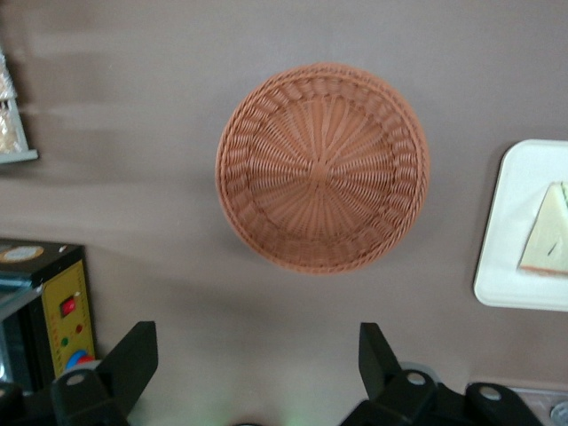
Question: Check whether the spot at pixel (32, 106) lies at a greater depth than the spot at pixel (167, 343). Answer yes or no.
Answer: No.

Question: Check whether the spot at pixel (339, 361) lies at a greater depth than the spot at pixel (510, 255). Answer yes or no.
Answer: Yes.

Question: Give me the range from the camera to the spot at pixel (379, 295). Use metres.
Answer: ~0.582 m.

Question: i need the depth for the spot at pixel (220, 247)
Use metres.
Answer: ~0.578 m.

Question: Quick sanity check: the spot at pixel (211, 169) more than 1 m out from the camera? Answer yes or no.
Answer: No.

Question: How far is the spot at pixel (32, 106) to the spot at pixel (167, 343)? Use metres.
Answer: ~0.456 m.

